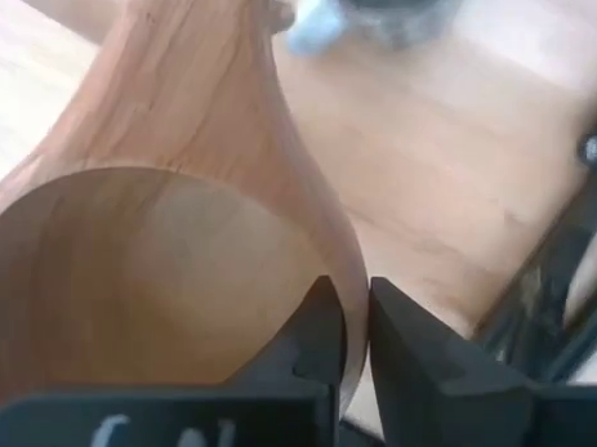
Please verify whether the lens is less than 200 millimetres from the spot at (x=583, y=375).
no
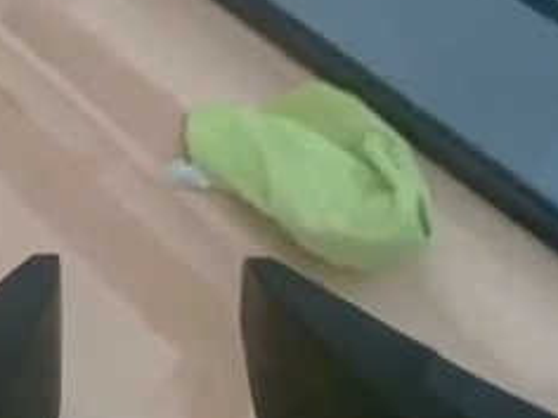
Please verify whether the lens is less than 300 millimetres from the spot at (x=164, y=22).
no
